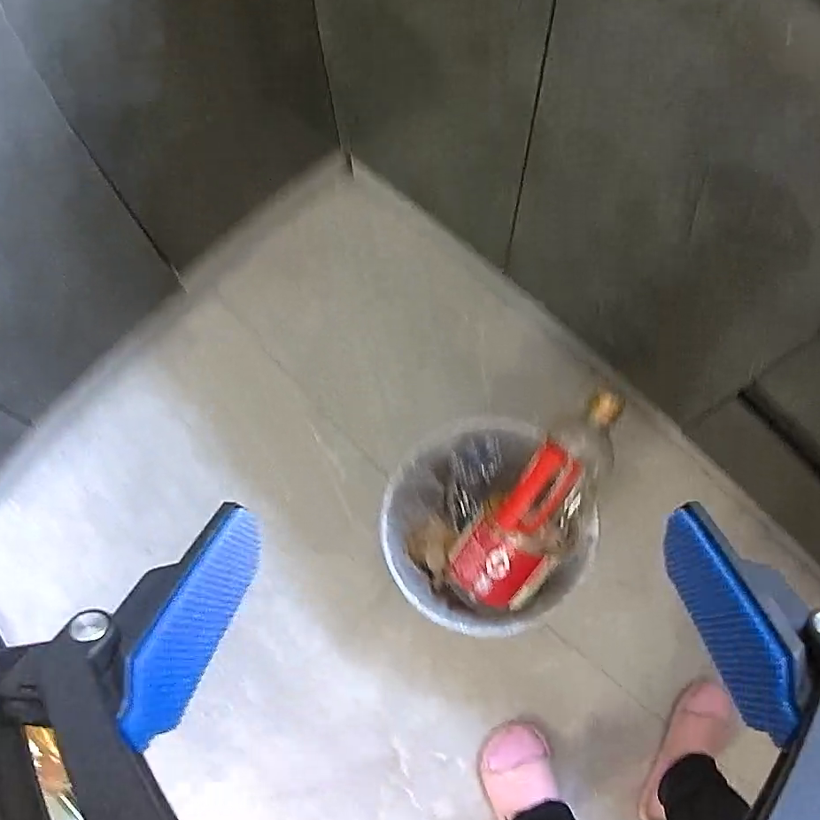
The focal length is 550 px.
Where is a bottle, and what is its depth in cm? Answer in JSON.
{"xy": [511, 547], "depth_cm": 47.6}
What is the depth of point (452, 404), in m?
0.722
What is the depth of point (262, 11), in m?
0.502
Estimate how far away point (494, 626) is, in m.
0.492
